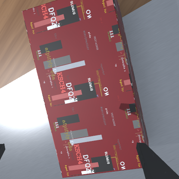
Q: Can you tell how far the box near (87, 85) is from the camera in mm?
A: Around 237 mm.
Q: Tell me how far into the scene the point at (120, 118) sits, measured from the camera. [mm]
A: Around 232 mm.
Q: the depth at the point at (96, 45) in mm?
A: Around 230 mm.
